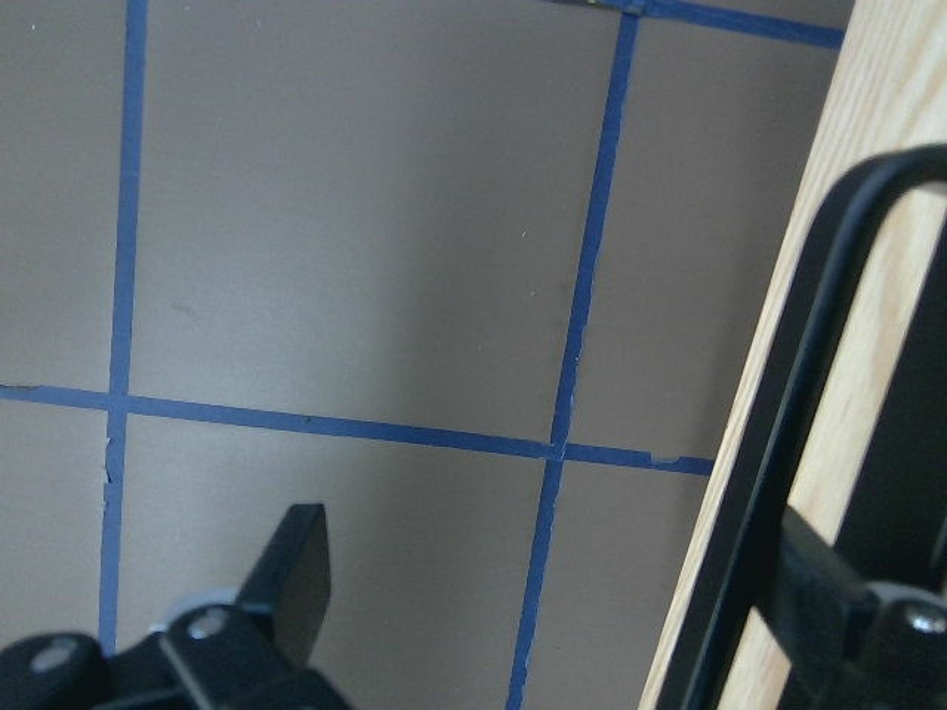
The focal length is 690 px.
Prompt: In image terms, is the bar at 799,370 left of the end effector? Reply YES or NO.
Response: NO

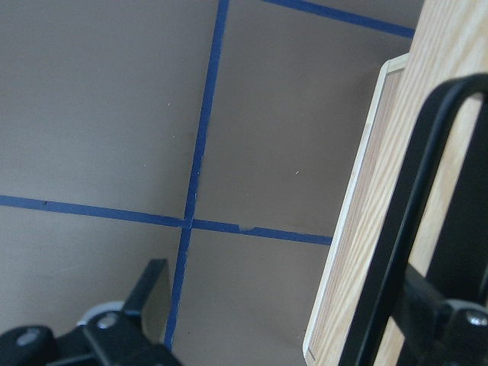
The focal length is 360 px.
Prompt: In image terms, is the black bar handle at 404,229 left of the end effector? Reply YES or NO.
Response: NO

